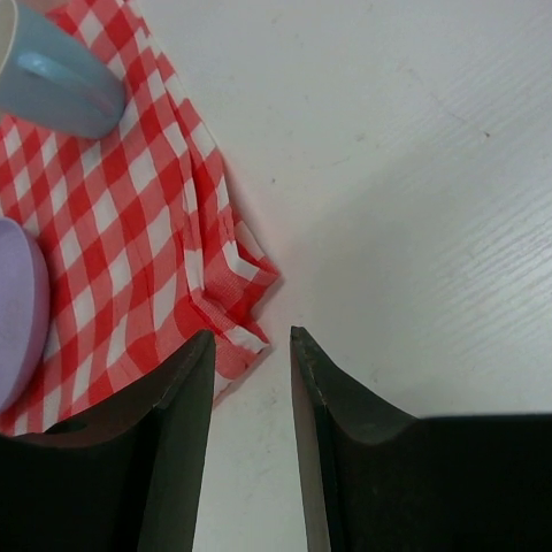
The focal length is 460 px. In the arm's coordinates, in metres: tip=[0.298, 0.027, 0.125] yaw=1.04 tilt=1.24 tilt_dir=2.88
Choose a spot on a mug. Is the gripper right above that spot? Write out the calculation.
Mug: pixel (41, 75)
Where the gripper would land: (382, 359)
Offset right in the picture ≈ -0.190 m
Offset up in the picture ≈ 0.203 m
Picture right, in the arm's axes = (cos(yaw), sin(yaw)) = (cos(1.04), sin(1.04)) = (0.506, 0.862)
Picture up, in the arm's axes = (-sin(yaw), cos(yaw)) = (-0.862, 0.506)
Move = offset right × picture right + offset up × picture up = -0.190 × (0.506, 0.862) + 0.203 × (-0.862, 0.506) = (-0.271, -0.061) m
Target = tip + move = (0.298, 0.027) + (-0.271, -0.061) = (0.027, -0.034) m
Distance to move = √((-0.271)² + (-0.061)²) = 0.278 m
Lined up (within 0.02 m)? 0.278 ≥ 0.02, so no
